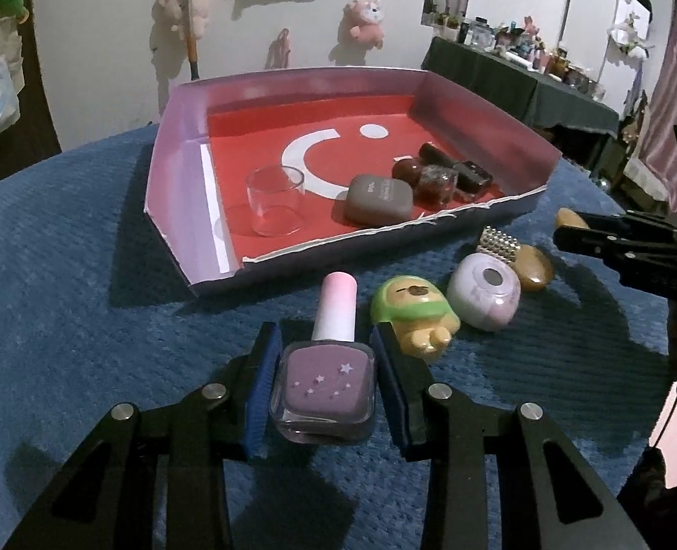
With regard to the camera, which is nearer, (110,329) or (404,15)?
(110,329)

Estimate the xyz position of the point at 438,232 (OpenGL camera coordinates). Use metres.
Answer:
(0.068, 0.028, -0.204)

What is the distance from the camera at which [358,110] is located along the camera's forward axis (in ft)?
1.096

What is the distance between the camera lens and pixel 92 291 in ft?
0.525

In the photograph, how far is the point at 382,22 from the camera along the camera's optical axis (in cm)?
108.2

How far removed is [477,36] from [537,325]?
156.9 cm

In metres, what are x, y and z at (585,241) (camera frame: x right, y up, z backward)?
(0.173, 0.019, -0.167)

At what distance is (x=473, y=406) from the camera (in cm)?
7.1

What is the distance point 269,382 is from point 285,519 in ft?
0.234

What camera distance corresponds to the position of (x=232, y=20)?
865mm

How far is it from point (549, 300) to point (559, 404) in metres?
0.081

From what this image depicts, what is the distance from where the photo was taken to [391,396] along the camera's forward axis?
8.7 centimetres

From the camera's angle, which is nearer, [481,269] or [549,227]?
[481,269]

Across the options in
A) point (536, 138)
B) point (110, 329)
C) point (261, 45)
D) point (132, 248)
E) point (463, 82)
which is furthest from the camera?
point (463, 82)

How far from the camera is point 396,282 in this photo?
0.157 m

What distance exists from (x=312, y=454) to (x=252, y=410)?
0.068m

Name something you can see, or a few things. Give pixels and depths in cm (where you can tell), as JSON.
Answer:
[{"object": "grey case", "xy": [378, 197], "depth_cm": 21.2}, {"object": "clear cup", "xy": [275, 200]}, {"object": "red-bottomed tray", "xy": [179, 182]}, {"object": "purple nail polish bottle", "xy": [325, 387], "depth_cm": 9.9}, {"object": "dark cluttered shelf", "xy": [520, 81], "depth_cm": 88.2}, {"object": "lilac round case", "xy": [483, 291], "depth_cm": 16.4}]

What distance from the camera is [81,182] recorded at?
0.768 ft
